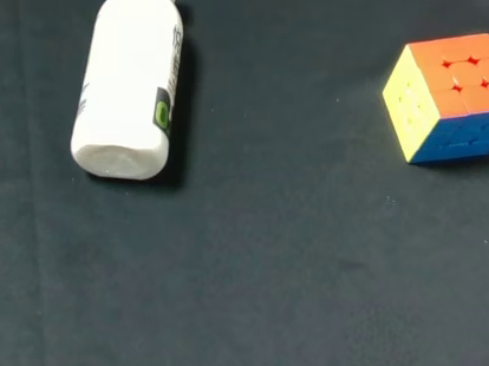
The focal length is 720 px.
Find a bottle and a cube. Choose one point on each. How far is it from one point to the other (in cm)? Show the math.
Bottle: at (121, 129), depth ≈ 40.5 cm
Cube: at (451, 97), depth ≈ 42.2 cm
Gap across the image ≈ 19.3 cm
Depth gap = 42.2 - 40.5 = 1.7 cm
Total distance = √(gap across the image² + depth gap²) = √(19.3² + 1.7²) = 19.4 cm
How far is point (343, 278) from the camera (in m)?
0.414
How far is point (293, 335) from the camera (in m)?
0.394
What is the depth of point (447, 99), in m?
0.420
